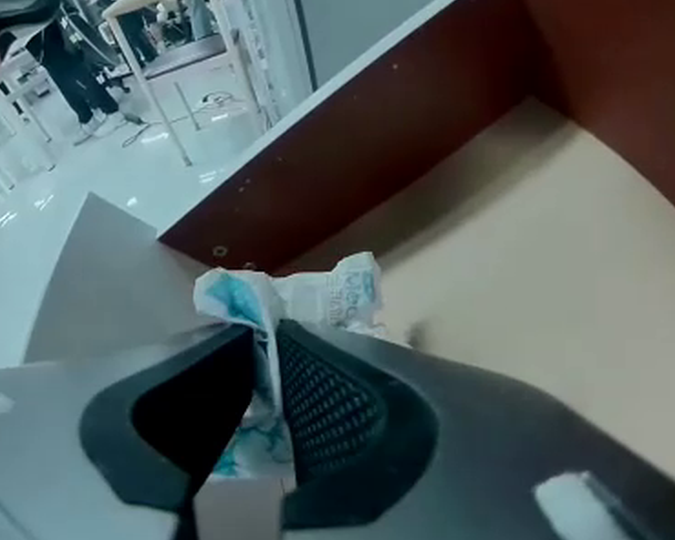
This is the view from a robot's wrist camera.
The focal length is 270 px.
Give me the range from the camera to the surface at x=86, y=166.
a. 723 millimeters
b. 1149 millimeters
b
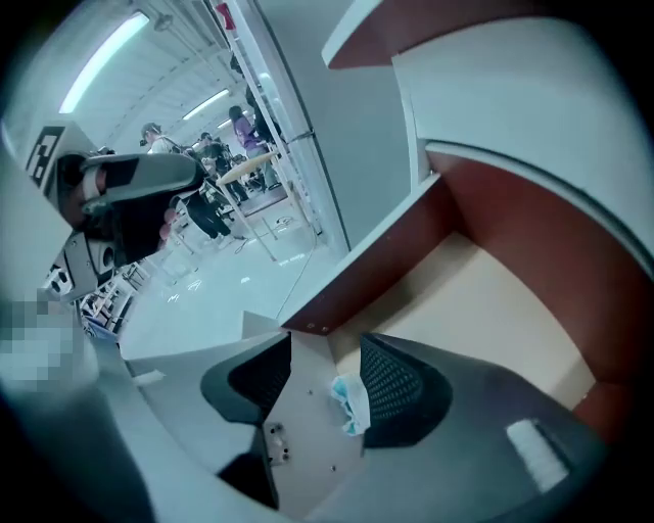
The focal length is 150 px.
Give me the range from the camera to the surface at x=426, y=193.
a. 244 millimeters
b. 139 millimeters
b
